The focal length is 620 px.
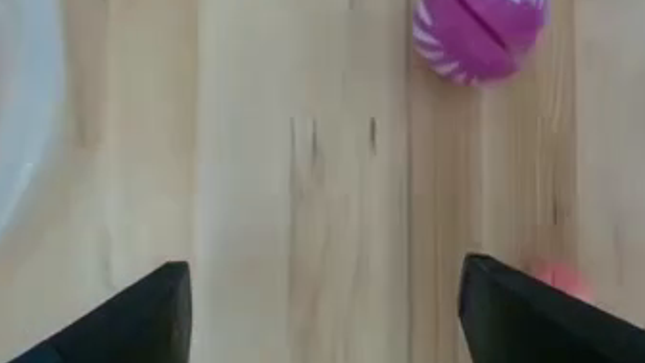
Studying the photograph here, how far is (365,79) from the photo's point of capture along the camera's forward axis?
0.292 meters

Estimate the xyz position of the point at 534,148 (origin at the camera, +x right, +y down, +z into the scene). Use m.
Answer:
(0.097, -0.015, 0.296)

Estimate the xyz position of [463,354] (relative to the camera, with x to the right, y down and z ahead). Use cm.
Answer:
(6.3, 7.8, 28.7)

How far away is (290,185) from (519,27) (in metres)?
0.116

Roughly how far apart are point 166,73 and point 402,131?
113 mm

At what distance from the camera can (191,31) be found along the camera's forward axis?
288mm

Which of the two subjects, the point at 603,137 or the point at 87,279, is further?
the point at 603,137

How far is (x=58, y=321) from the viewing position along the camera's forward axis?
10.84 inches

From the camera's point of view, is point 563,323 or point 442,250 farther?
point 442,250

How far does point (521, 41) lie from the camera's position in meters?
0.259

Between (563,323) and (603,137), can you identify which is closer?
(563,323)

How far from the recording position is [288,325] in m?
0.283

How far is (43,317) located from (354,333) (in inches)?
5.61

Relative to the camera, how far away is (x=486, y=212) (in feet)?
0.959

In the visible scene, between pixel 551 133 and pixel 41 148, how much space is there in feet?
0.778

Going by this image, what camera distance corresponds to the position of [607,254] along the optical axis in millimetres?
295

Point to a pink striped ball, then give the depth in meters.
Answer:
(478, 18), 0.253 meters

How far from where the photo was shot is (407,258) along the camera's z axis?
28.8 centimetres
